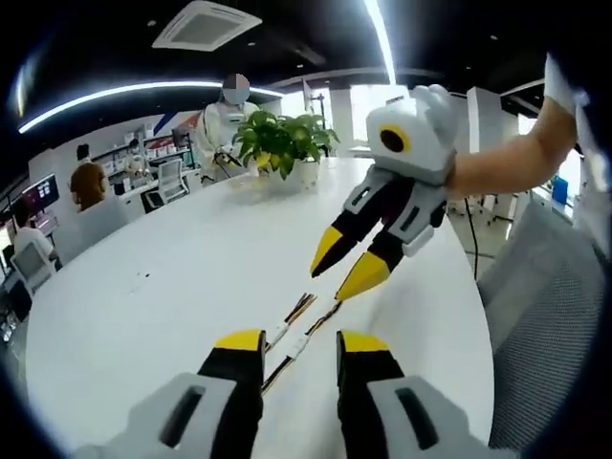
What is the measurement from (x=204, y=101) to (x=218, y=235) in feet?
19.831

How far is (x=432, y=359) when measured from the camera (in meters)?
0.157

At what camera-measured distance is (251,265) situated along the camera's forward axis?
35.0 cm

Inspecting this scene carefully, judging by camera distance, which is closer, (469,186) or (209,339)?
(469,186)

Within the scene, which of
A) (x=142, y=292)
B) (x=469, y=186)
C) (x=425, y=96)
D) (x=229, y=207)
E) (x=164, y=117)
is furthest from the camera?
(x=164, y=117)

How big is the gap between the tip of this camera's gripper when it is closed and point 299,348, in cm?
10.4

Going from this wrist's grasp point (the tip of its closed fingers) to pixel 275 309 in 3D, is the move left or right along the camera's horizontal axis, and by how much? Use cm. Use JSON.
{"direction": "left", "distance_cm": 3.6}

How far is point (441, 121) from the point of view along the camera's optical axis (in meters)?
0.112

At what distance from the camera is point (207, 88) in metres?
3.634

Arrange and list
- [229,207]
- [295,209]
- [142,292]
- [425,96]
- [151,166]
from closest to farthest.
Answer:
[425,96]
[142,292]
[295,209]
[229,207]
[151,166]

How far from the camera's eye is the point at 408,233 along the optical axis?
14.7 cm

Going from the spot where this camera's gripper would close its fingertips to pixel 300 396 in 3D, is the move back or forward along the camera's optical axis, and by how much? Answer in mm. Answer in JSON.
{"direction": "forward", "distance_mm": 24}

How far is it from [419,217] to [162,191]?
3196 millimetres

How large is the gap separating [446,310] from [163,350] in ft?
1.246

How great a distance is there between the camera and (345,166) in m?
1.237

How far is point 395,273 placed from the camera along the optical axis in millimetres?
295

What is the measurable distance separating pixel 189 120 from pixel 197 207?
573.6 cm

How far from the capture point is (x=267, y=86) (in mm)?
4455

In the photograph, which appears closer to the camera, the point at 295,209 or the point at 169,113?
the point at 295,209

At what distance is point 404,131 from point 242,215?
52.8 cm

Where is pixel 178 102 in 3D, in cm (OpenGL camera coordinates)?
(-346.5, 369.6, -379.7)

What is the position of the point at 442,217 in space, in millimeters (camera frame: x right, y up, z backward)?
(127, 18, -155)

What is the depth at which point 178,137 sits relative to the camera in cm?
337.7

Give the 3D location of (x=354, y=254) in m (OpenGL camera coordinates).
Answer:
(0.090, -0.031, -0.356)

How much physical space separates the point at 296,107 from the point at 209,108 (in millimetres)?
4889

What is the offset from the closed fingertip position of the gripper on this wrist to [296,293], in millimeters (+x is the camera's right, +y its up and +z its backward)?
(-8, -29, -157)

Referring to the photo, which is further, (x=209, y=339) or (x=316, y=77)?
(x=316, y=77)
